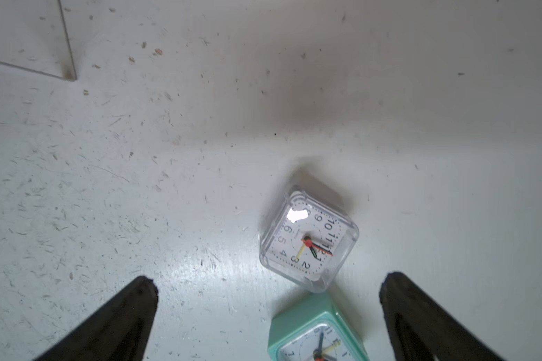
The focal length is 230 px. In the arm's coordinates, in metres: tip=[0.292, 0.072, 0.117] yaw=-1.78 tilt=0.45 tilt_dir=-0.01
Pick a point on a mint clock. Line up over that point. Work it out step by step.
Mint clock: at (319, 336)
Spot straight below the gripper: (276, 226)
Error right in the picture ≈ 0.035 m
Error up in the picture ≈ -0.086 m
Picture right, in the arm's axes = (cos(yaw), sin(yaw)) = (cos(-1.78), sin(-1.78)) = (-0.208, -0.978)
Picture up, in the arm's axes = (-sin(yaw), cos(yaw)) = (0.978, -0.208)
Move = error right × picture right + error up × picture up = 0.035 × (-0.208, -0.978) + (-0.086) × (0.978, -0.208) = (-0.091, -0.016) m
Goal = tip + move = (0.292, 0.072) + (-0.091, -0.016) = (0.201, 0.056) m
Length of the move = √((-0.091)² + (-0.016)²) = 0.092 m
Already lined up (within 0.02 m)? 0.092 ≥ 0.02, so no
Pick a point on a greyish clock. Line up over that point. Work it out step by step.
Greyish clock: at (309, 238)
Spot straight below the gripper: (276, 226)
Error right in the picture ≈ 0.026 m
Error up in the picture ≈ -0.009 m
Picture right, in the arm's axes = (cos(yaw), sin(yaw)) = (cos(-1.78), sin(-1.78)) = (-0.208, -0.978)
Picture up, in the arm's axes = (-sin(yaw), cos(yaw)) = (0.978, -0.208)
Move = error right × picture right + error up × picture up = 0.026 × (-0.208, -0.978) + (-0.009) × (0.978, -0.208) = (-0.014, -0.024) m
Goal = tip + move = (0.292, 0.072) + (-0.014, -0.024) = (0.278, 0.048) m
Length of the move = √((-0.014)² + (-0.024)²) = 0.028 m
Already lined up (within 0.02 m)? 0.028 ≥ 0.02, so no
